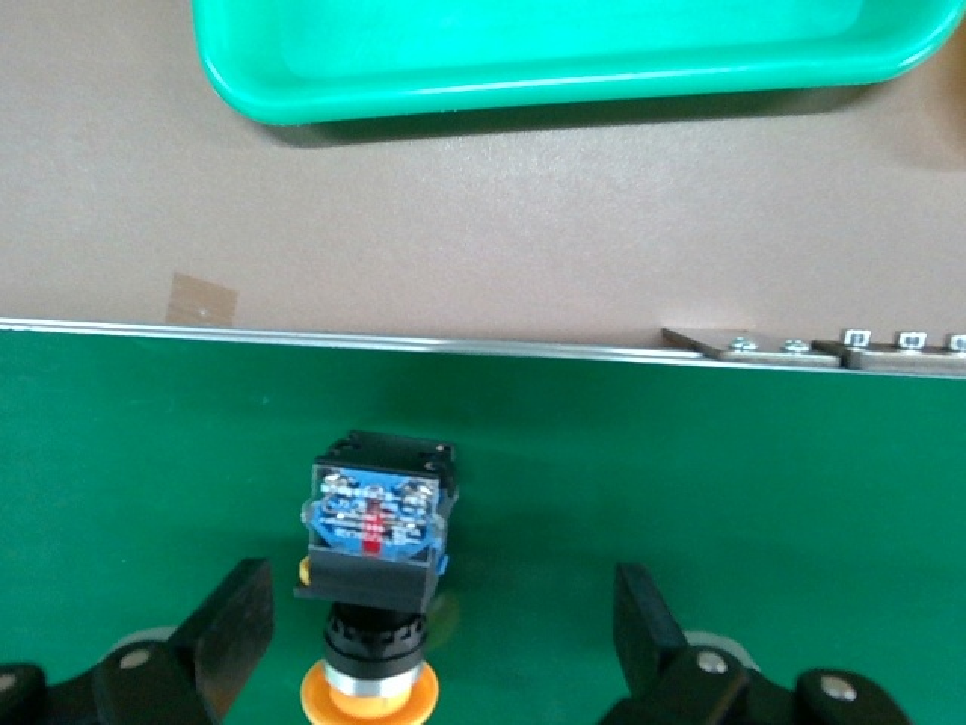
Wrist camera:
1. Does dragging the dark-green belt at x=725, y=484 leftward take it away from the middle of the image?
no
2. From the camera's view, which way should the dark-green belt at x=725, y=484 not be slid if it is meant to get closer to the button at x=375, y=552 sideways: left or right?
right
